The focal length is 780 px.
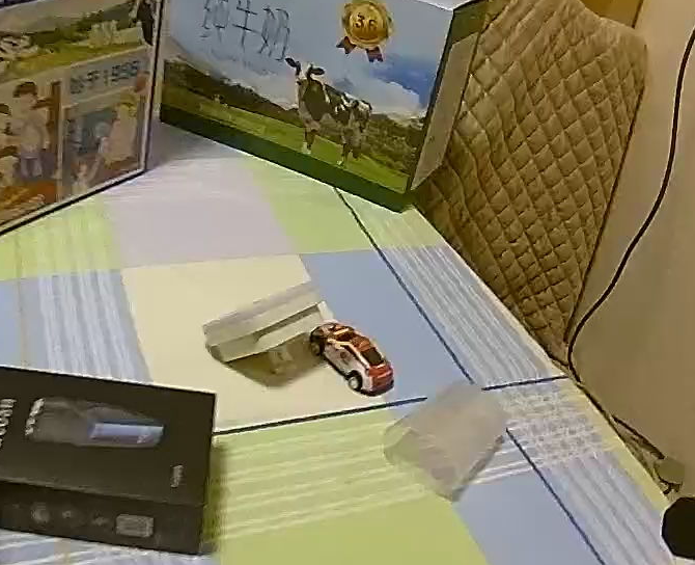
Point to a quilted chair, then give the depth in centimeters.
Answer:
(539, 150), 100.1 centimeters

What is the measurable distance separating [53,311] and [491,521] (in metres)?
0.321

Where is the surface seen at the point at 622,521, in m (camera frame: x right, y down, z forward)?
(0.186, 0.148, 0.470)

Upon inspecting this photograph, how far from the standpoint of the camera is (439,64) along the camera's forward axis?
650 millimetres

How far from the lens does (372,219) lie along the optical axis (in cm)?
71.1

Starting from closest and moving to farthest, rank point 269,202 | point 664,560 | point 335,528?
point 335,528 → point 664,560 → point 269,202

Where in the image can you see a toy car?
[352,353]

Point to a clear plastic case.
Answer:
(448,439)

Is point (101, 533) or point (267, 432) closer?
point (101, 533)

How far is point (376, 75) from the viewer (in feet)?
2.215

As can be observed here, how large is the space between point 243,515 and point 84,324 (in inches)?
7.29

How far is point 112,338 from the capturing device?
0.499m

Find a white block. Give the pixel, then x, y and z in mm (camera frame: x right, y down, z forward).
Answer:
(260, 323), at (-52, 24, 464)

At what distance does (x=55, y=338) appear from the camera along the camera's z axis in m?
0.485

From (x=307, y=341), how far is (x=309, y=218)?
0.170 metres

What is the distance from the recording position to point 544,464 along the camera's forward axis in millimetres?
497

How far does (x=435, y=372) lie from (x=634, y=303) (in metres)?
0.663

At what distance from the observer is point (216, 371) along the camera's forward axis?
49.7 cm

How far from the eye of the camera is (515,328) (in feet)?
2.038

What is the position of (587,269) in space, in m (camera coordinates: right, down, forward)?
(0.371, -0.029, 1.159)

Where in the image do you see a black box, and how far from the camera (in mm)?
(92,455), 359 mm

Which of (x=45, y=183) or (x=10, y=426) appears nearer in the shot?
(x=10, y=426)
